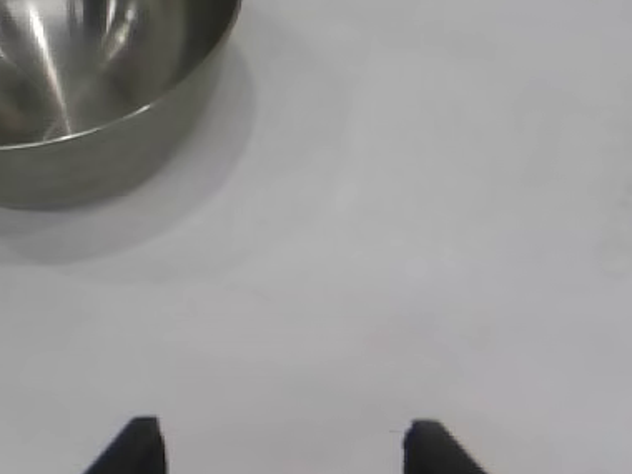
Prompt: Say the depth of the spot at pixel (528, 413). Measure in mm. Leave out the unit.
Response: 274

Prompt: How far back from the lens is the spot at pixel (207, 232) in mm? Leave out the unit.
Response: 317

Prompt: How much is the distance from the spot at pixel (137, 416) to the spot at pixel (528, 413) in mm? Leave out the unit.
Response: 125

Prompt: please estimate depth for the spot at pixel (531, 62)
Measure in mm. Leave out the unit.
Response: 374

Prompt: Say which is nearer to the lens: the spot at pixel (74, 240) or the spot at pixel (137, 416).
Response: spot at pixel (137, 416)

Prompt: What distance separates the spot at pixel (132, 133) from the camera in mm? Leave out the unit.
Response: 280

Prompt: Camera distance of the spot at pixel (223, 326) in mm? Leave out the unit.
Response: 292

